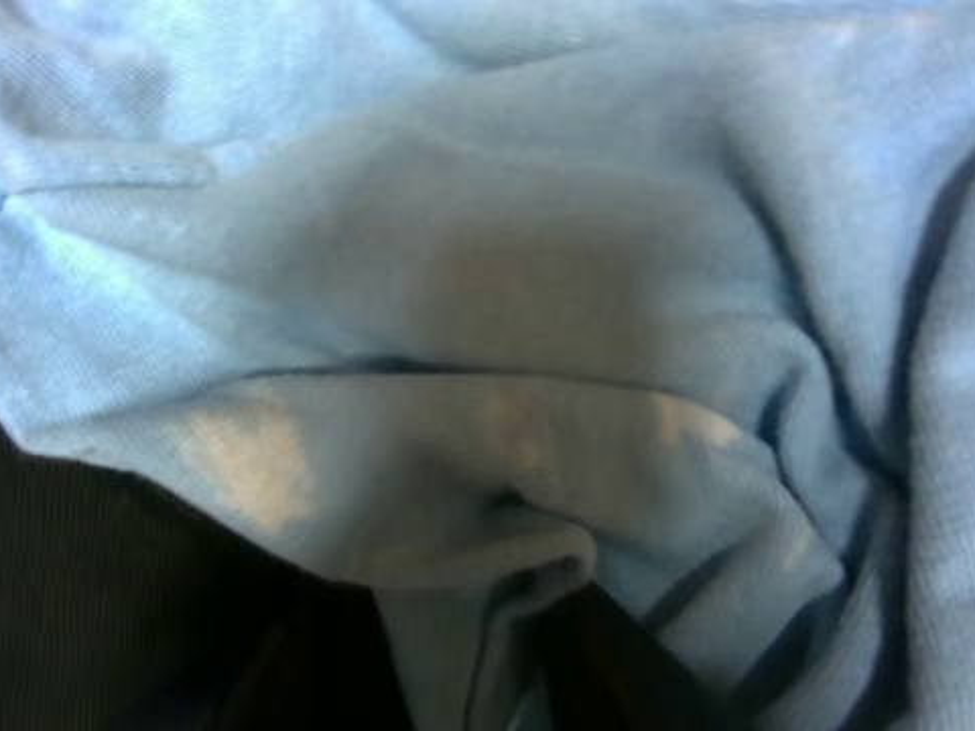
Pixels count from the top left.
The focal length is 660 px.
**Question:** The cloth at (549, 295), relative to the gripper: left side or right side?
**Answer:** Right.

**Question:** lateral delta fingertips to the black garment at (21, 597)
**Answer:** Left 0.056 m.

